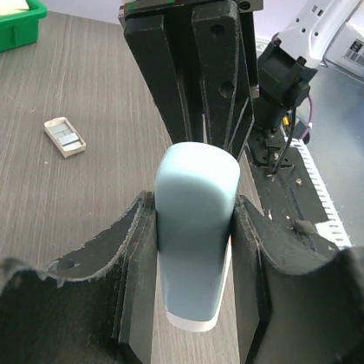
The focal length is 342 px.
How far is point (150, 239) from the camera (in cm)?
10.8
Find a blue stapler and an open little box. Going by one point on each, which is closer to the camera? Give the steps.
Blue stapler: pixel (189, 277), depth ~ 14.6 cm
Open little box: pixel (65, 136), depth ~ 45.0 cm
Depths: 14.6 < 45.0
Answer: blue stapler
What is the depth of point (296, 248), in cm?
8.5
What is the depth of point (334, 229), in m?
0.497
